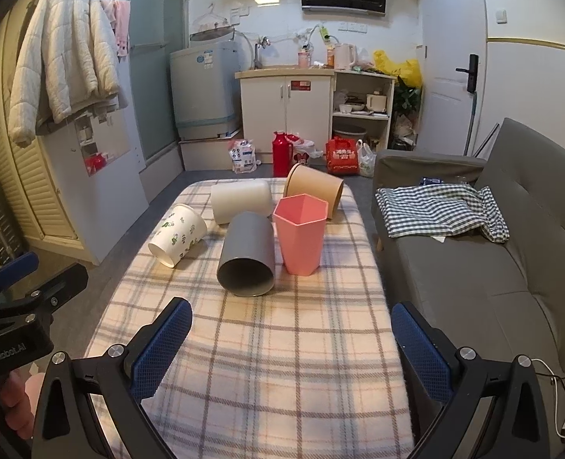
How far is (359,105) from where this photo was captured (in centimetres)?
175.0

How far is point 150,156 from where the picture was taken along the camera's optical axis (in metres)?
1.55

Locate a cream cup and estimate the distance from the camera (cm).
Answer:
[240,202], 39.6 cm

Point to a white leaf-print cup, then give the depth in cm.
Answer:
(178, 235), 33.0 cm

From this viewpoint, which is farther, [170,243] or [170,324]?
[170,243]

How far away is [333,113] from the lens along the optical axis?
5.557ft

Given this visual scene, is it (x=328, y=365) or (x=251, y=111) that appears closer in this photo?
(x=328, y=365)

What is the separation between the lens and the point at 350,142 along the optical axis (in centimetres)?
168.8

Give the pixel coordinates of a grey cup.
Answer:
[248,260]

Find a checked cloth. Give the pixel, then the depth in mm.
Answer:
(441, 211), 722 mm

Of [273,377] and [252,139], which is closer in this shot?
[273,377]

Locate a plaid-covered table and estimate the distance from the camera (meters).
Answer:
[285,359], 0.230 meters

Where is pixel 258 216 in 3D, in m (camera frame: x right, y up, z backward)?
(-0.034, 0.019, -0.334)

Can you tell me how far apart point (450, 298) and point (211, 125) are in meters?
1.90

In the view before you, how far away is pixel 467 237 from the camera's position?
660 millimetres

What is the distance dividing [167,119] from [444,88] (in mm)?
2150

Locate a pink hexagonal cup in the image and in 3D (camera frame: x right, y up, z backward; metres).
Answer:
(301, 239), at (0.022, -0.011, -0.279)

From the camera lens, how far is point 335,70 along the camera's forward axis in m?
1.46

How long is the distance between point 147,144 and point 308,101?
1242 millimetres

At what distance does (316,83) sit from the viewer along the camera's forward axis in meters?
1.53

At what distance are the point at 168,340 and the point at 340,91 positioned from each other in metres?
2.07

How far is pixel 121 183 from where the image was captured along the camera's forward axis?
3.982ft

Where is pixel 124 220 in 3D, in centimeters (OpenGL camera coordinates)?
(-99.6, 5.6, -127.1)
